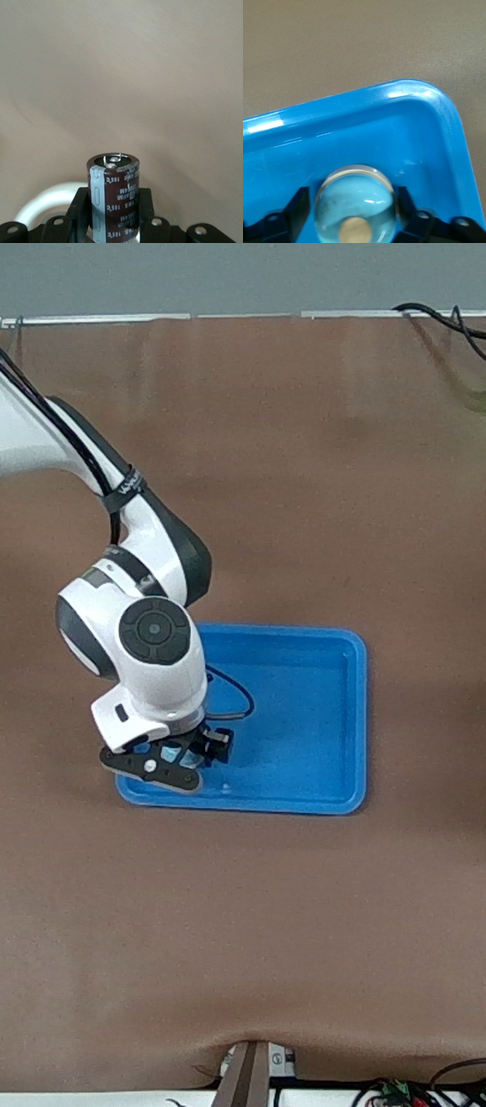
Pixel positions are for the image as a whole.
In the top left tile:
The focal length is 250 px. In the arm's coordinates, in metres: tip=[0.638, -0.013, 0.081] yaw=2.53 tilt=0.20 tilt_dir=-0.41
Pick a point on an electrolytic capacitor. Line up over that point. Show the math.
Electrolytic capacitor: at (113, 198)
Where the gripper would land: (113, 211)
Error right in the image ~ 0.008 m
Error up in the image ~ 0.023 m
Image right, in the arm's axes = (cos(yaw), sin(yaw)) = (cos(2.53), sin(2.53)) = (-0.819, 0.574)
Image up, in the arm's axes = (-sin(yaw), cos(yaw)) = (-0.574, -0.819)
Move = error right * image right + error up * image up = 0.008 * (-0.819, 0.574) + 0.023 * (-0.574, -0.819) = (-0.020, -0.014) m
New position = tip + move = (0.638, -0.013) + (-0.020, -0.014) = (0.618, -0.027) m
Length of the move = sqrt((-0.020)**2 + (-0.014)**2) = 0.024 m
Lined up already (within 0.02 m)? 0.024 >= 0.02, so no
